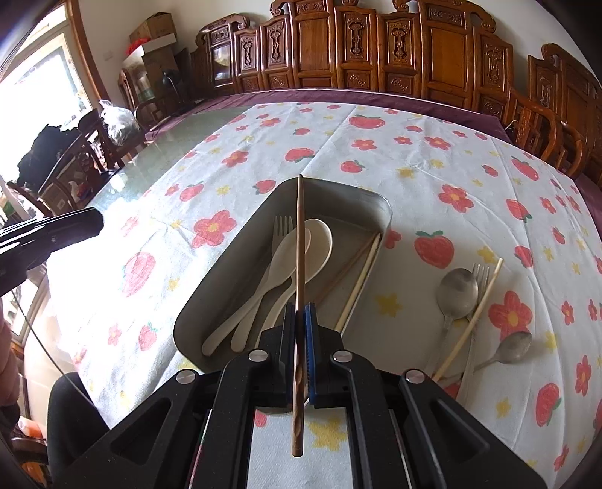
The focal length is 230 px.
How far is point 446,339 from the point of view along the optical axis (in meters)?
0.169

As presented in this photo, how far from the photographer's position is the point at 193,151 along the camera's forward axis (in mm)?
486

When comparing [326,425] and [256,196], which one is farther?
[256,196]

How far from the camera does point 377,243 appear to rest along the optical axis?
23.7 centimetres

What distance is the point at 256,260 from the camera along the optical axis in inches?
9.59

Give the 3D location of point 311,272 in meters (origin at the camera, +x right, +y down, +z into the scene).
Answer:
(0.011, 0.017, 0.210)

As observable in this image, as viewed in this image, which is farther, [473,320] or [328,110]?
[328,110]

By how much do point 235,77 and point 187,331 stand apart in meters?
1.662

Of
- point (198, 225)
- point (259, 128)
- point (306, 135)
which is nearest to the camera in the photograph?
point (198, 225)

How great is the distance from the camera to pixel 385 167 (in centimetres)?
32.3

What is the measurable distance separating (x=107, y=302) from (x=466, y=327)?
1.501ft

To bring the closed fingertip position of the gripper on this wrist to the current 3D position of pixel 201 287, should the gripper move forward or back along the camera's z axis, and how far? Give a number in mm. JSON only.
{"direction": "forward", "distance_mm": 52}

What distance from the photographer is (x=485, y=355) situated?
0.148 meters

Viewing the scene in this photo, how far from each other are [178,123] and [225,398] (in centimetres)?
99.4

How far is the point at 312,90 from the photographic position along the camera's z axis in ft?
3.254

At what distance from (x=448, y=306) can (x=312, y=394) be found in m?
0.177

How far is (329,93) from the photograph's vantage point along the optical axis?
0.925m

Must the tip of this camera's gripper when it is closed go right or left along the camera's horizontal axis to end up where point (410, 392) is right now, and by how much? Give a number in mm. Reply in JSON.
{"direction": "right", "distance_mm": 34}

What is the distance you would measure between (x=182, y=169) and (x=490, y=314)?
1.897 ft

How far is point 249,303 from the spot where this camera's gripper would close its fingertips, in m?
0.096

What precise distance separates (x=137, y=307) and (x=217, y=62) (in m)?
1.748

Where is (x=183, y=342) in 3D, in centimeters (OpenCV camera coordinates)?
(-9.5, 7.3, 16.4)

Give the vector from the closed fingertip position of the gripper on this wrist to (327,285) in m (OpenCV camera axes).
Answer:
(0.026, -0.006, 0.093)

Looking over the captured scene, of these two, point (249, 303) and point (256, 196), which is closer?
point (249, 303)

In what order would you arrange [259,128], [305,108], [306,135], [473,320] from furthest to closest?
[305,108], [259,128], [306,135], [473,320]

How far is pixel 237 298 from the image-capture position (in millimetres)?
228

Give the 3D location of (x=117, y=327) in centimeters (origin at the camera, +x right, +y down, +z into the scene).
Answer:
(-24.5, 9.8, 22.9)
